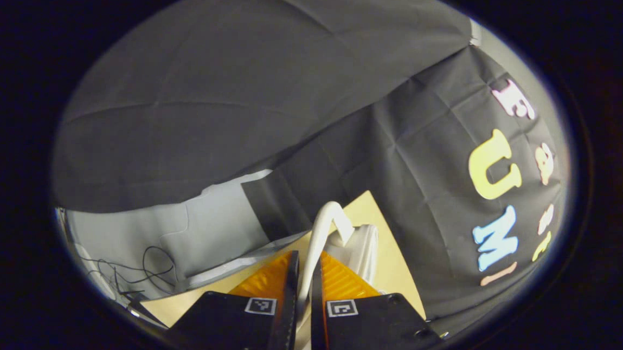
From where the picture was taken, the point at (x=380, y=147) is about 90 cm away.
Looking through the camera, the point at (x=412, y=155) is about 80 cm away.
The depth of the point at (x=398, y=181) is 84 cm.
